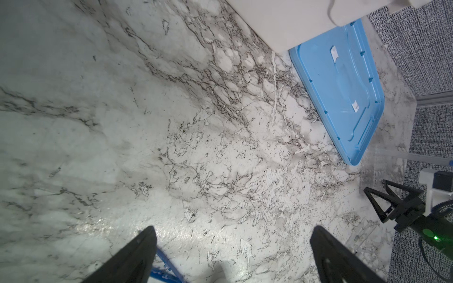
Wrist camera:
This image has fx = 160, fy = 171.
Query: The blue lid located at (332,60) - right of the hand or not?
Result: yes
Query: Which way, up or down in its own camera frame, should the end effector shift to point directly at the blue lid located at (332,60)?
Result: up
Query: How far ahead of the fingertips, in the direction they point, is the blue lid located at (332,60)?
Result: 0.33 m
